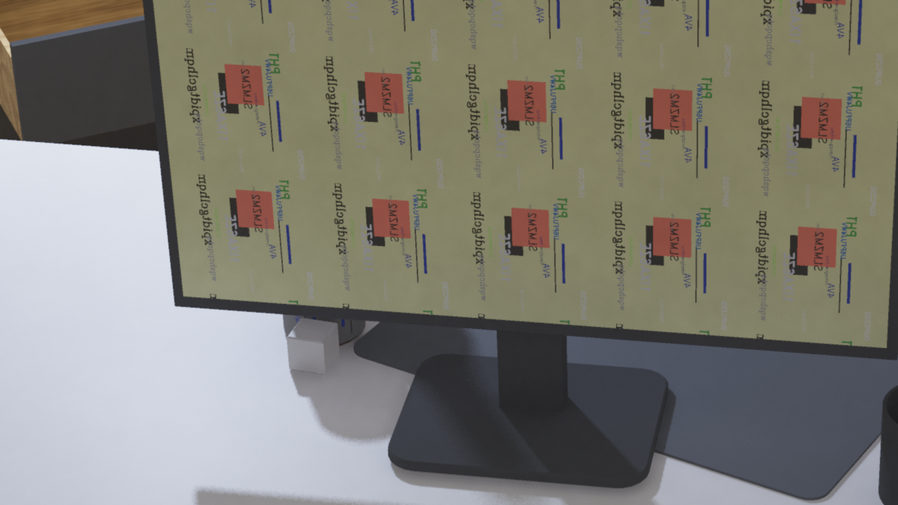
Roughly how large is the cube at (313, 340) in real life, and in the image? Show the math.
Physical size ≈ 4.6 cm
Edge pixels: (309, 372), (317, 320)
Size in the image = √((317 − 309)² + (372 − 320)²) = 53 px
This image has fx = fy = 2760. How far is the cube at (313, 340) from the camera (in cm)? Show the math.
Depth = focal length × physical size / size in the image = 2760 × 4.6 / 53 = 239.5 cm
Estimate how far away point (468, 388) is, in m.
2.371
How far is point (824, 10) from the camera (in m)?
2.087
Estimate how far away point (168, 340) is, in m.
2.482
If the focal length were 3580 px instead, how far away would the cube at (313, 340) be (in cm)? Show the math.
Depth = focal length × physical size / size in the image = 3580 × 4.6 / 53 = 310.7 cm
